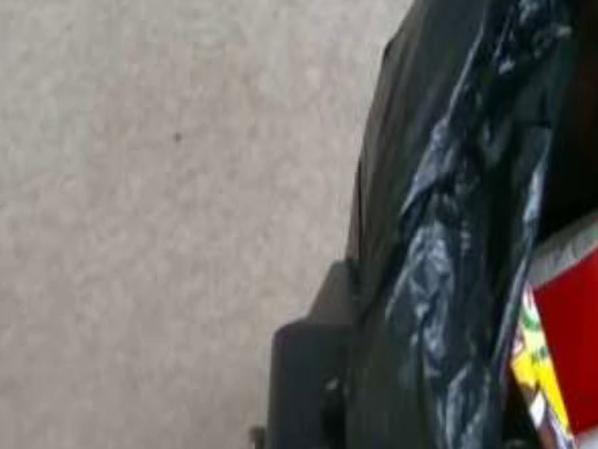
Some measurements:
* **the surface at 90,252 observed depth:** 40 cm
* **3D distance between the surface at 204,30 and the surface at 130,140:** 9 cm
* **the surface at 157,295 distance from viewpoint:** 40 cm
* **distance from camera to the surface at 204,30:** 49 cm
* **depth at the surface at 130,140:** 44 cm
* **depth of the surface at 223,73:** 47 cm
* **depth of the surface at 129,152:** 44 cm
* **spatial distance the surface at 157,295 to the surface at 129,152:** 8 cm
